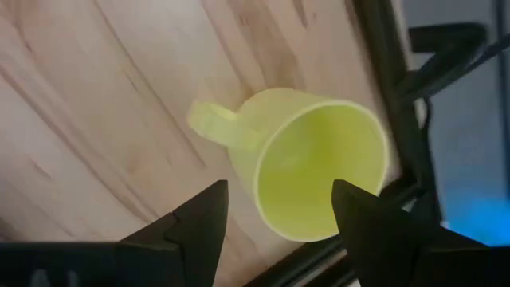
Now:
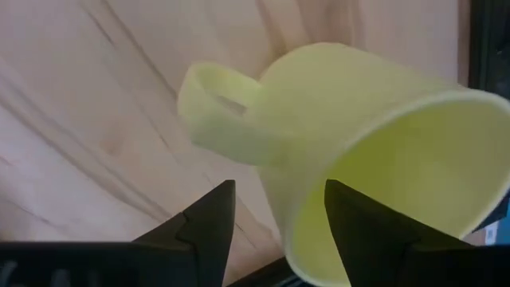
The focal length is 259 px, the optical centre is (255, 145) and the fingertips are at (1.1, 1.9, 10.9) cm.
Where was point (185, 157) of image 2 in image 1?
[185, 173]
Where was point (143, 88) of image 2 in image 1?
[156, 122]
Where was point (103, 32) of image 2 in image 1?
[133, 84]
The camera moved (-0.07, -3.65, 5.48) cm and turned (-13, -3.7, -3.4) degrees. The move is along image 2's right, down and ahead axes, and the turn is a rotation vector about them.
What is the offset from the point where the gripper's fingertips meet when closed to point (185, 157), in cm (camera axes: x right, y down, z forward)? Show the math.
In image 1: (185, 173)
Lens distortion: small
With the camera's turn undone = (185, 173) rotated by (13, 3.7, 3.4) degrees = (203, 110)
Parallax in y = 110 - 157 = -47 px
Pixels from centre = 110 - 145 = -35 px
Depth = (focal length * move down - pixels from centre * move ahead) / parallax = (259 * (-3.65) - (-35) * 5.48) / (-47) = (-945.35 - (-191.8)) / (-47) = -753.55 / (-47) = 16.0 cm
Right of the camera = (x - centre x) * depth / focal length = (185 - 255) * 16.0 / 259 = -4.3 cm
Down from the camera = (y - centre y) * depth / focal length = (157 - 145) * 16.0 / 259 = 0.7 cm
Offset = (right, down, depth) - fingertips = (-4.3, 0.7, 16.0) - (1.1, 1.9, 10.9) = (-5.4, -1.2, 5.1) cm
Between the fingers? no
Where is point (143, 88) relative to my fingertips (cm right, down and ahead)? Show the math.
In image 1: (156, 122)
Lens distortion: small
With the camera's turn undone = (156, 122) rotated by (13, 3.7, 3.4) degrees = (174, 56)
Parallax in y = 56 - 88 = -32 px
Pixels from centre = 56 - 145 = -89 px
Depth = (focal length * move down - pixels from centre * move ahead) / parallax = (259 * (-3.65) - (-89) * 5.48) / (-32) = (-945.35 - (-487.72)) / (-32) = -457.63 / (-32) = 14.3 cm
Right of the camera = (x - centre x) * depth / focal length = (143 - 255) * 14.3 / 259 = -6.2 cm
Down from the camera = (y - centre y) * depth / focal length = (88 - 145) * 14.3 / 259 = -3.1 cm
Offset = (right, down, depth) - fingertips = (-6.2, -3.1, 14.3) - (1.1, 1.9, 10.9) = (-7.3, -5.0, 3.4) cm
Between the fingers? no
